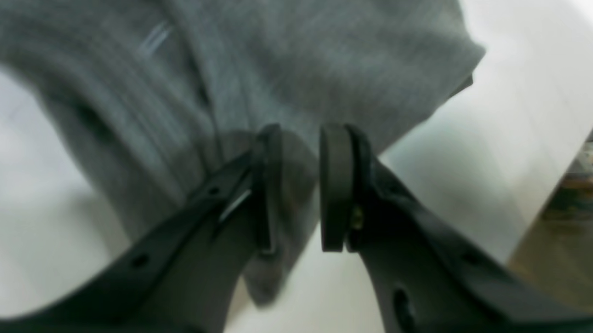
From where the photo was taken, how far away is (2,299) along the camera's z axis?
130 mm

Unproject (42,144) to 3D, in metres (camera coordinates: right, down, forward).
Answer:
(-0.113, -0.010, 0.136)

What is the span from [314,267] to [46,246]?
12.4 centimetres

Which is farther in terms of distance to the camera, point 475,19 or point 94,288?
point 475,19

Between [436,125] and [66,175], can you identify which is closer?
[66,175]

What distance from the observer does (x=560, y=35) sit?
0.225 m

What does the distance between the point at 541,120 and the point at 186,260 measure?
0.266 metres

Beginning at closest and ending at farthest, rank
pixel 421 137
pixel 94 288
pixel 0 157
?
pixel 94 288
pixel 0 157
pixel 421 137

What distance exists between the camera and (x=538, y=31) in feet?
0.721

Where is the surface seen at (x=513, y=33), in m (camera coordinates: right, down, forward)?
(0.163, -0.101, 0.214)

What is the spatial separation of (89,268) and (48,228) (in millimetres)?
25

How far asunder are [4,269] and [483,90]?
28.6 centimetres

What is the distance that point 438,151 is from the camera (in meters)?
0.195

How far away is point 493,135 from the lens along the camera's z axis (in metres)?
0.206

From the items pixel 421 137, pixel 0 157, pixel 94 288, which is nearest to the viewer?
pixel 94 288

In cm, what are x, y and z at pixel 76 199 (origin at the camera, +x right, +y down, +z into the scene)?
(-9.8, 1.5, 13.6)

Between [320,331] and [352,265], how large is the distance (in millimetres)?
39

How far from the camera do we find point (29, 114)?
13.6cm

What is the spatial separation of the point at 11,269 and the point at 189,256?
0.121m

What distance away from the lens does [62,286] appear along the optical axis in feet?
0.439

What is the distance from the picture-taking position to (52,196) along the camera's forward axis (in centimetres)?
13.6

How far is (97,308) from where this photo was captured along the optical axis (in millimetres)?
51

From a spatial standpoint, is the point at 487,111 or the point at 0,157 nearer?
the point at 0,157
